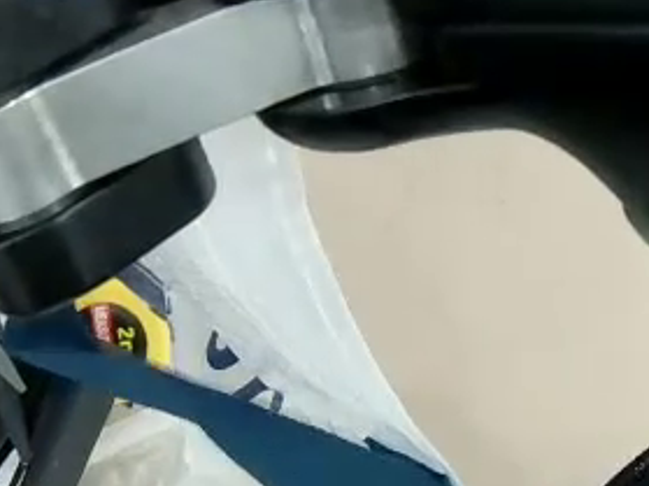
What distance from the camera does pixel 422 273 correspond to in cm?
52.7

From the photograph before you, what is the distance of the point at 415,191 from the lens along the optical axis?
51.9 centimetres

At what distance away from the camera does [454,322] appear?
54.5 cm

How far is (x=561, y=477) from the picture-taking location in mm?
627

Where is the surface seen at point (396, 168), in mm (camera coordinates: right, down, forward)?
(44, -46, 511)

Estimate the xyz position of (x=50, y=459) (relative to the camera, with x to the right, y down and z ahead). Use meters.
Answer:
(-0.114, 0.088, 0.329)

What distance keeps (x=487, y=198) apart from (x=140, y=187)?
501 millimetres

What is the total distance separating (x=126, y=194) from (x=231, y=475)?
40.6cm

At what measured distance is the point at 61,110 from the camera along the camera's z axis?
0.214 feet

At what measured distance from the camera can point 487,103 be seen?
6.7cm

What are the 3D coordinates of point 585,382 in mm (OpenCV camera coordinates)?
(205, 105, 634)

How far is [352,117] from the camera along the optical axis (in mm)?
71

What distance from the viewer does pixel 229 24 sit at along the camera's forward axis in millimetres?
67

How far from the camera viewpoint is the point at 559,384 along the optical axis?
61.6 centimetres
